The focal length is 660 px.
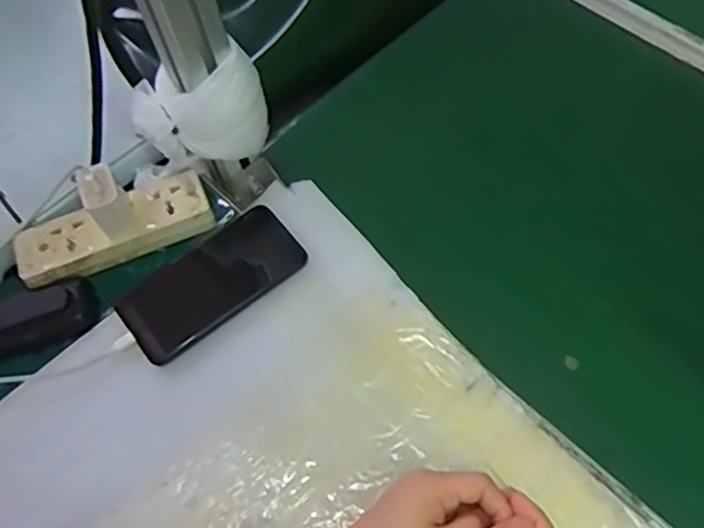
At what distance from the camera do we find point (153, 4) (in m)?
0.44

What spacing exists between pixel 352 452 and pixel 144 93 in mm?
319

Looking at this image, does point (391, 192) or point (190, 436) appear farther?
point (391, 192)

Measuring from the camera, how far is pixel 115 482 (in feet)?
1.68

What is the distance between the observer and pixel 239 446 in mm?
518

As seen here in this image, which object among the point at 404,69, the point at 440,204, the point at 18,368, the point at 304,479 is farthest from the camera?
the point at 440,204

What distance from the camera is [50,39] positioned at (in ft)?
2.34

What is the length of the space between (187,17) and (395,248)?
0.40 meters

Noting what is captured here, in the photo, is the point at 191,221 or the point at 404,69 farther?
the point at 404,69

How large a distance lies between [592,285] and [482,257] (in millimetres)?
137

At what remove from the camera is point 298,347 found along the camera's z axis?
0.55 m

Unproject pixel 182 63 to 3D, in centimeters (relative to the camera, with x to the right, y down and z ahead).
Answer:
(-12.2, -14.5, 48.0)

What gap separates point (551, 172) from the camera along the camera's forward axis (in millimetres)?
760

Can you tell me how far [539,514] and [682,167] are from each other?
1.556 feet

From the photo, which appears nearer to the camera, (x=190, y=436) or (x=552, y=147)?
(x=190, y=436)

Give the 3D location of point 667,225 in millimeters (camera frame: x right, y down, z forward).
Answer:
(361, -44, 743)

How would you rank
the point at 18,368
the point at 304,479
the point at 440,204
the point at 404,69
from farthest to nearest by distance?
the point at 440,204 > the point at 404,69 > the point at 18,368 > the point at 304,479

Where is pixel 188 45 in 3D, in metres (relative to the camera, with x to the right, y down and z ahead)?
(-0.116, -0.155, 0.471)

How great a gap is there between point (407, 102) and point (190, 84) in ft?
0.94

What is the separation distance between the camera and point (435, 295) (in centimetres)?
81.4

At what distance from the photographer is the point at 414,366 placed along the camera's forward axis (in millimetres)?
527

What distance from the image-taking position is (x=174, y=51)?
1.553 feet

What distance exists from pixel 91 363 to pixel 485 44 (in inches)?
19.46
